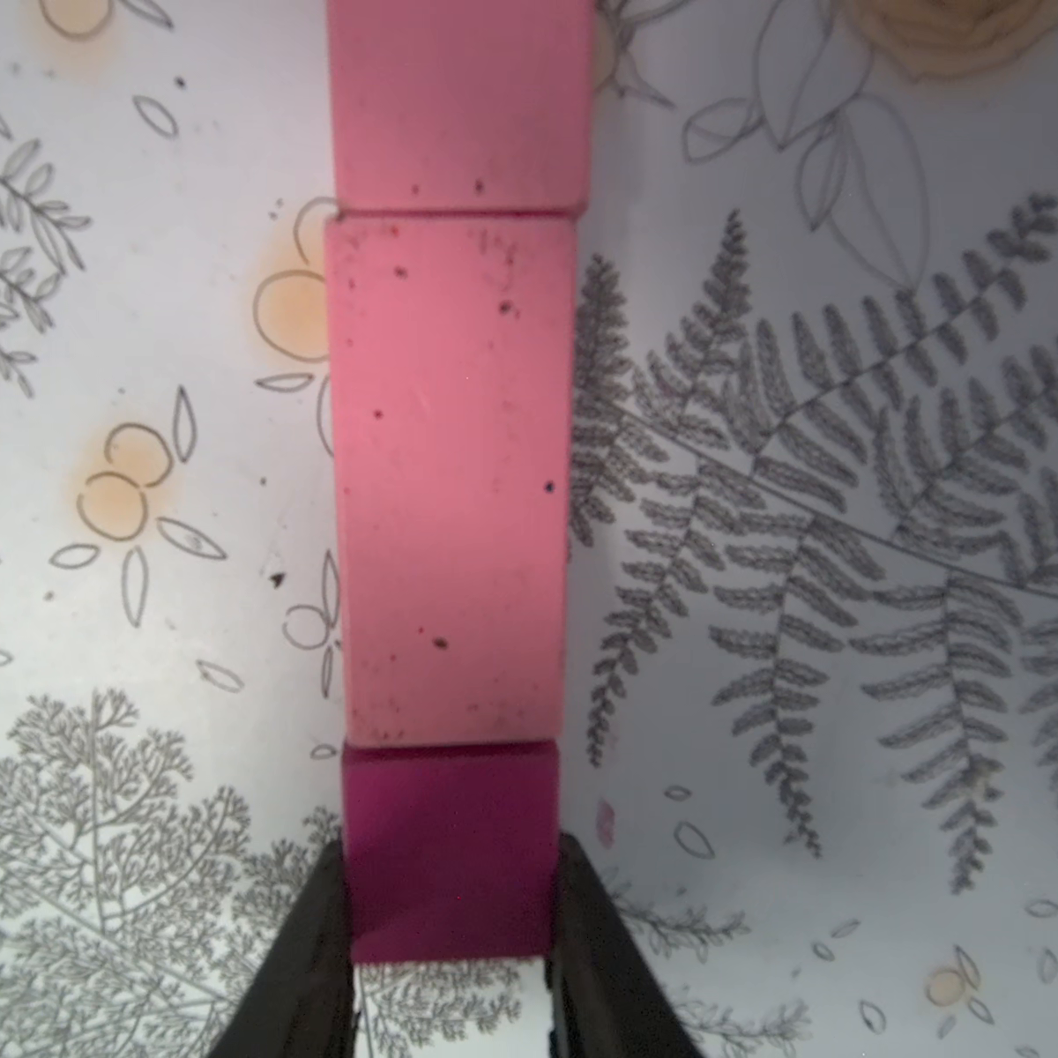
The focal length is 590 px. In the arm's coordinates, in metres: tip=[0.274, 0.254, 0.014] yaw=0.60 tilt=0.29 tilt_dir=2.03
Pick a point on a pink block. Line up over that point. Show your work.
Pink block: pixel (421, 365)
Spot straight below the gripper: (448, 871)
Offset right in the picture ~ -0.004 m
Offset up in the picture ~ 0.072 m
Picture right, in the arm's axes = (cos(yaw), sin(yaw)) = (cos(0.60), sin(0.60)) = (0.825, 0.565)
Picture up, in the arm's axes = (-sin(yaw), cos(yaw)) = (-0.565, 0.825)
Move = offset right * picture right + offset up * picture up = -0.004 * (0.825, 0.565) + 0.072 * (-0.565, 0.825) = (-0.044, 0.057) m
Target = tip + move = (0.274, 0.254) + (-0.044, 0.057) = (0.230, 0.311) m
Distance to move = sqrt((-0.044)**2 + 0.057**2) = 0.072 m
Already lined up (within 0.02 m)? 0.072 >= 0.02, so no
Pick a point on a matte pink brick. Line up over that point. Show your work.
Matte pink brick: pixel (457, 78)
Spot straight below the gripper: (448, 871)
Offset right in the picture ~ -0.001 m
Offset up in the picture ~ 0.100 m
Picture right, in the arm's axes = (cos(yaw), sin(yaw)) = (cos(0.60), sin(0.60)) = (0.825, 0.565)
Picture up, in the arm's axes = (-sin(yaw), cos(yaw)) = (-0.565, 0.825)
Move = offset right * picture right + offset up * picture up = -0.001 * (0.825, 0.565) + 0.100 * (-0.565, 0.825) = (-0.057, 0.082) m
Target = tip + move = (0.274, 0.254) + (-0.057, 0.082) = (0.217, 0.336) m
Distance to move = sqrt((-0.057)**2 + 0.082**2) = 0.100 m
Already lined up (within 0.02 m)? 0.100 >= 0.02, so no
